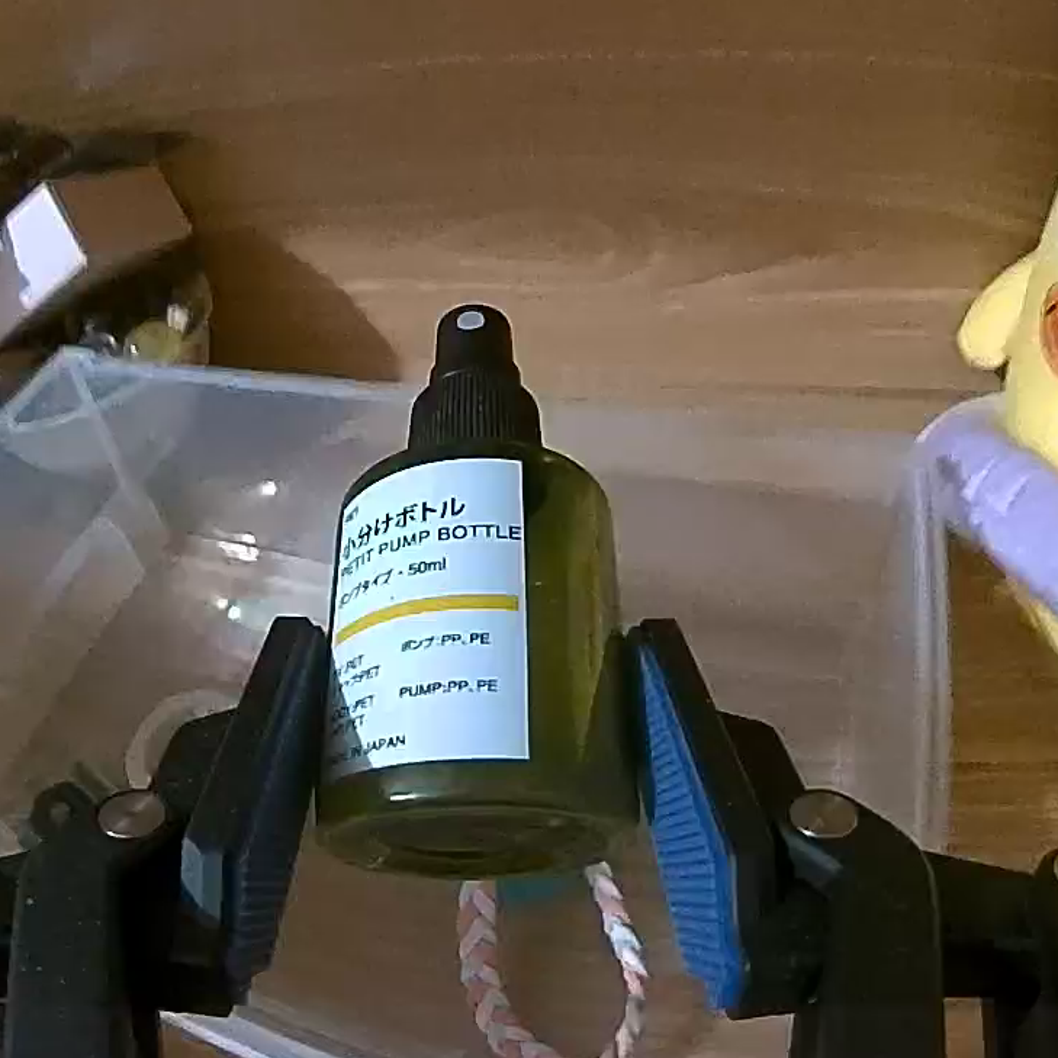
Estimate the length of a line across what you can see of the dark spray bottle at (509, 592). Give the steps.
Physical size ≈ 3.6 cm
Opposite edges: (333, 592), (616, 592)
Apparent size = 616 - 333 = 283 px
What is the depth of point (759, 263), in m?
0.299
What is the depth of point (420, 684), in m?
0.098
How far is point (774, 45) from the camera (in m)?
0.251
